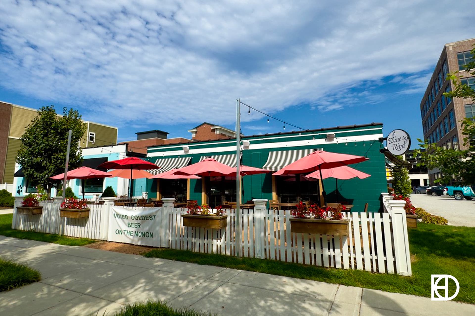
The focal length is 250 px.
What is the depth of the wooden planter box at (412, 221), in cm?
666.0
